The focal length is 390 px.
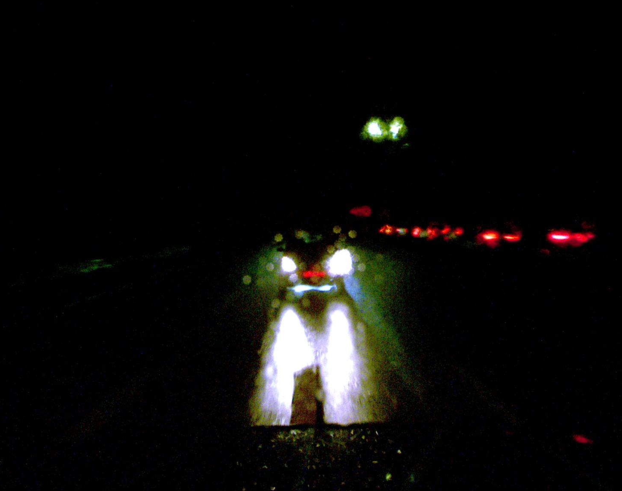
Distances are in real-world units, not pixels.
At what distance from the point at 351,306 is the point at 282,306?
1415mm

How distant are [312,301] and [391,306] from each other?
6.79 feet

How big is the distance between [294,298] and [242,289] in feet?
8.30

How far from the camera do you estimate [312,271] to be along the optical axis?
9322mm

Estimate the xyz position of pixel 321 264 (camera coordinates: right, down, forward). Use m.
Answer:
(0.27, 0.46, 9.35)

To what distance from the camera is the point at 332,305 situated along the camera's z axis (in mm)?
8727

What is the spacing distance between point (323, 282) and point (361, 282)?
7.38 ft

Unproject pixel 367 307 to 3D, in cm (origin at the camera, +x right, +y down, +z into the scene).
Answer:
(114, 125, 795)

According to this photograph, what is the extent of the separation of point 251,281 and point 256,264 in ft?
16.6

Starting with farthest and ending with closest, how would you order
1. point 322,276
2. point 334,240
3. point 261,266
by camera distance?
point 261,266 > point 334,240 > point 322,276

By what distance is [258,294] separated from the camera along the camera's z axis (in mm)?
9735

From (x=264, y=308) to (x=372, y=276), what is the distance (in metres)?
5.18

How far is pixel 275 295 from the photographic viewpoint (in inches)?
372

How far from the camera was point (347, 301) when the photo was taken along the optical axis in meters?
8.51

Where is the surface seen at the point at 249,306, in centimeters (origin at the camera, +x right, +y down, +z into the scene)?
(-131, 129, 834)

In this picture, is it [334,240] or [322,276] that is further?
[334,240]

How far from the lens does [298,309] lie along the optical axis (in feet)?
29.0

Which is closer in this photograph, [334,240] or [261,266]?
[334,240]

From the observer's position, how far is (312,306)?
914cm

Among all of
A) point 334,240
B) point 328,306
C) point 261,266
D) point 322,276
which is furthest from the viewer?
point 261,266

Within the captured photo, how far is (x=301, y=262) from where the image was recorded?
351 inches

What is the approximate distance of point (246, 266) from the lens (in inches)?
656
